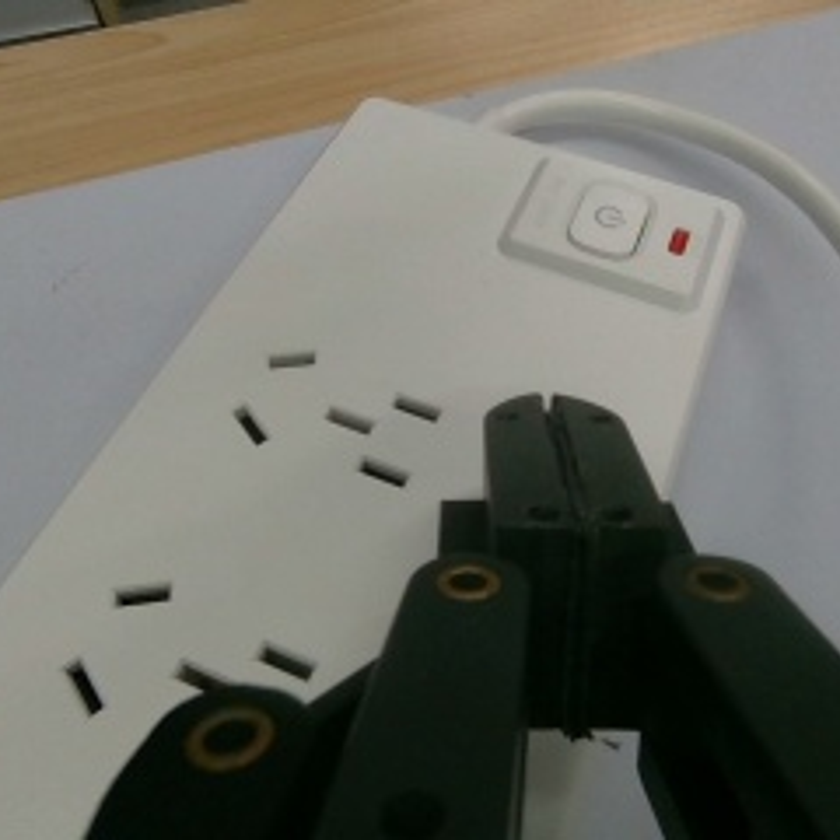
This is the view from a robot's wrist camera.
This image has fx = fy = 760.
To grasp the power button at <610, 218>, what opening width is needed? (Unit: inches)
0.5 inches.
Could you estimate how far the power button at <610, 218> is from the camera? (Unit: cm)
14.5 centimetres.
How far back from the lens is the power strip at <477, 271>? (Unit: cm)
14.2 centimetres.
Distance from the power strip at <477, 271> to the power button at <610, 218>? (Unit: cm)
2.8 centimetres.
